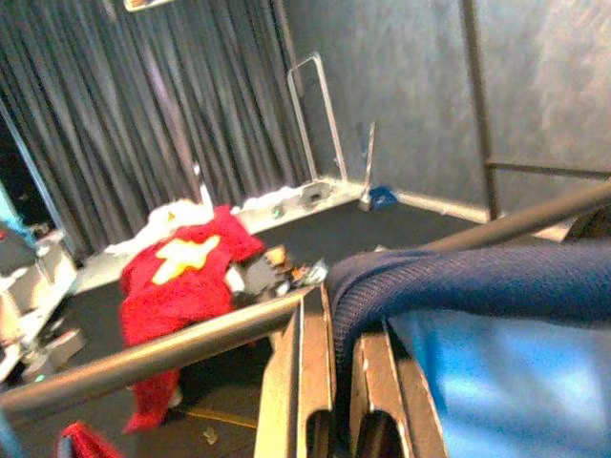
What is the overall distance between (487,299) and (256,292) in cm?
113.9

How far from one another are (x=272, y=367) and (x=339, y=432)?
0.056ft

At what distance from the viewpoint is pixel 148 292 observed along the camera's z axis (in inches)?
45.72

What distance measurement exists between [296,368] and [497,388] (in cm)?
6.1

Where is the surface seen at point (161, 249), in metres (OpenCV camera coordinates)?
(-0.539, 0.078, 1.417)

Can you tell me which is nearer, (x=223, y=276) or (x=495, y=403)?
(x=495, y=403)

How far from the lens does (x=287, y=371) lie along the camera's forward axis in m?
0.07

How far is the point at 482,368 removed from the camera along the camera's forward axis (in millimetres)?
98

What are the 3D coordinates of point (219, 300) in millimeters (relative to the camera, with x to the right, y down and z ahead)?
(-258, 209, 1120)

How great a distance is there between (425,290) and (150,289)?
1.22 meters

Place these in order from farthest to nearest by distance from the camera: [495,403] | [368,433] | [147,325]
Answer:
[147,325]
[495,403]
[368,433]

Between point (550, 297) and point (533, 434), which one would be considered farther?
point (533, 434)

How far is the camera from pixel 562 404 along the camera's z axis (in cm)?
10.5

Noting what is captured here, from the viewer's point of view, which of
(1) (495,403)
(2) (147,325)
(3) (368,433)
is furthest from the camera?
(2) (147,325)

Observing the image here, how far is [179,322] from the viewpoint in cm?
109.1

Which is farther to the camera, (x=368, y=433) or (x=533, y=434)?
(x=533, y=434)

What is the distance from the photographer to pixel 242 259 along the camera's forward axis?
127.1 centimetres

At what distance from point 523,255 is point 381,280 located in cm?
2.8

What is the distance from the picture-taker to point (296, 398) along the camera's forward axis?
6.7cm

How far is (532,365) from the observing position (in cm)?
10.5

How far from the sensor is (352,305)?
77 millimetres

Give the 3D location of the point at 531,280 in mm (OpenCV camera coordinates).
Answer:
(42, 10, 71)

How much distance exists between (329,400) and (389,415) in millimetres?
10
